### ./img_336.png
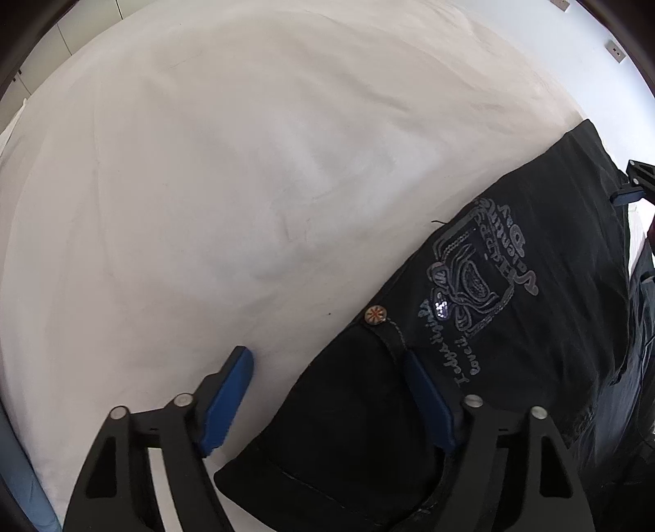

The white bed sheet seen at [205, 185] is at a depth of 13.6 cm.
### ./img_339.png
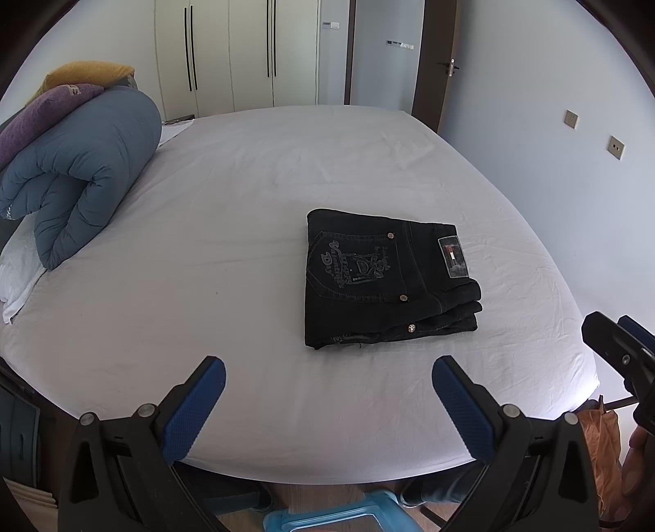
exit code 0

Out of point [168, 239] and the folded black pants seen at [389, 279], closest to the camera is the folded black pants seen at [389, 279].
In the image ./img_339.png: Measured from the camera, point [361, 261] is 39.3 cm away.
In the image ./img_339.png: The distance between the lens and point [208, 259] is 43.7 cm.
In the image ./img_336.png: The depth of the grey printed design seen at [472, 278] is 11.9 cm.
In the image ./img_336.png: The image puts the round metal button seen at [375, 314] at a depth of 11.8 cm.
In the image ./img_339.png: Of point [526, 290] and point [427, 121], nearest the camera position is point [526, 290].
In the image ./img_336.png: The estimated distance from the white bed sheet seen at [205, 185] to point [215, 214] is 2.3 cm.
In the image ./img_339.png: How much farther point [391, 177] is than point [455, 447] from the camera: 40.2 cm.
